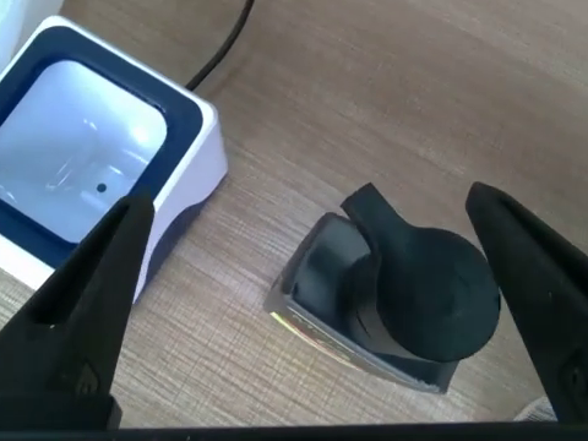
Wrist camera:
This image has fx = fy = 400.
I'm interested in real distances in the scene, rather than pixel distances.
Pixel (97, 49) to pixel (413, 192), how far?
It's about 7.5 in.
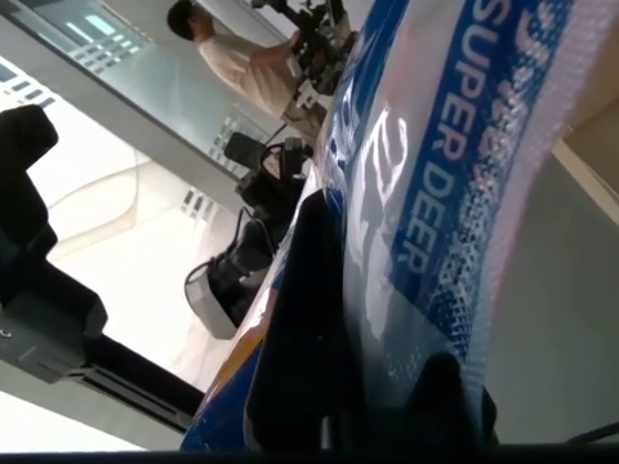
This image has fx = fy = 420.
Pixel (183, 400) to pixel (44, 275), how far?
It's about 6.2 in.
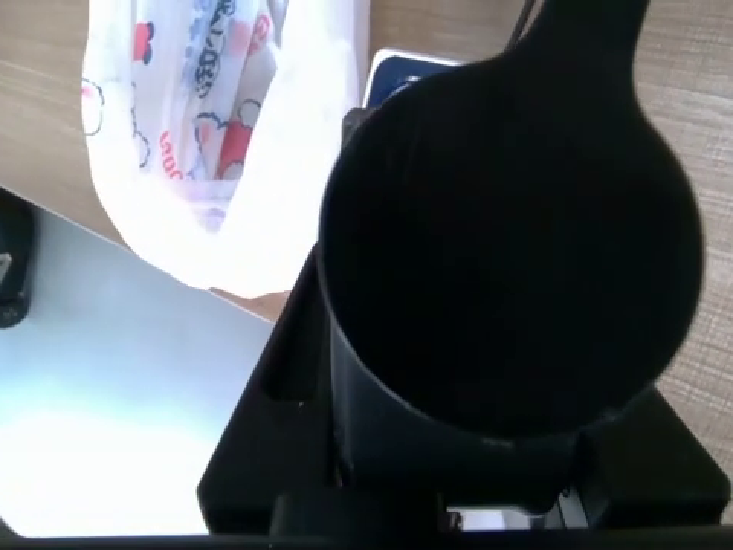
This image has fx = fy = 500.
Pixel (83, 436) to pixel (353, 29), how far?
It's about 69.5 in.
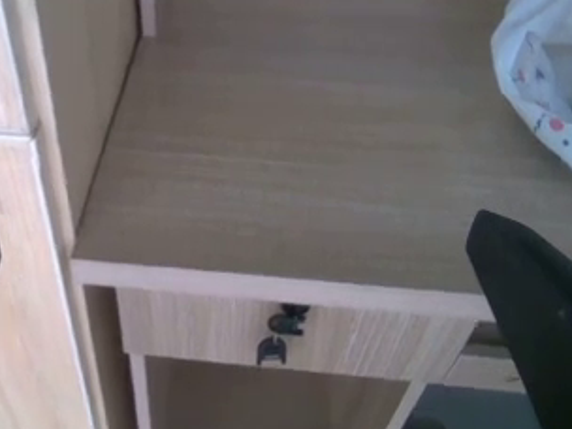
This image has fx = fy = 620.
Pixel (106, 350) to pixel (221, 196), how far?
It's about 8.2 in.
